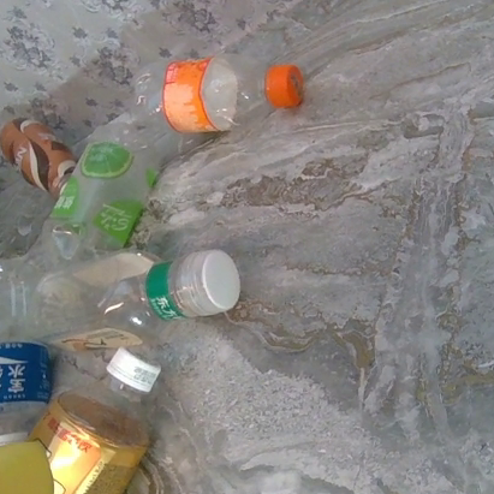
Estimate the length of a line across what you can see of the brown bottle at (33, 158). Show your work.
True size ≈ 5.2 cm
Edge pixels: (20, 172), (56, 138)
Size in pixels = sqrt((56 - 20)^2 + (172 - 138)^2) = 50 px
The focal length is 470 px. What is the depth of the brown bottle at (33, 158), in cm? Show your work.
Depth = focal length * true size / size in pixels = 470 * 5.2 / 50 = 48.9 cm
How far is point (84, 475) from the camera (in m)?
0.260
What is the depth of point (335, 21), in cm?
39.3
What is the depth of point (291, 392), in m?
0.269
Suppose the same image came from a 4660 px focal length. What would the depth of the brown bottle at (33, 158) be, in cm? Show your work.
Depth = focal length * true size / size in pixels = 4660 * 5.2 / 50 = 484.6 cm
